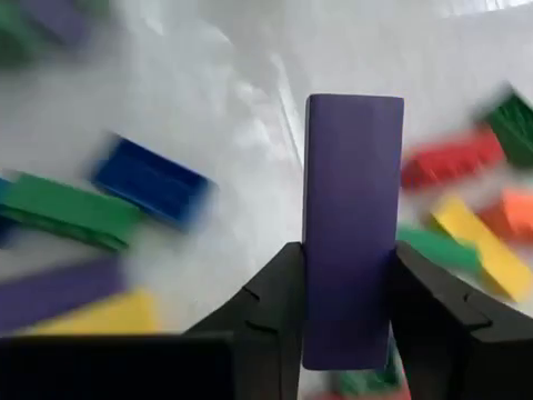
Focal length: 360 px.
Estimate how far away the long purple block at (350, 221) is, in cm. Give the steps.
Physical span ≈ 7.4 cm
Endpoints: (344, 369), (356, 96)
Span in pixels = √((356 - 344)² + (369 - 96)²) = 273 px
Depth = focal length × physical span / span in pixels = 360 × 7.4 / 273 = 9.8 cm
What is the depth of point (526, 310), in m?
0.242
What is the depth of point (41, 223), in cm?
18.6
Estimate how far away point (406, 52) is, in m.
0.305
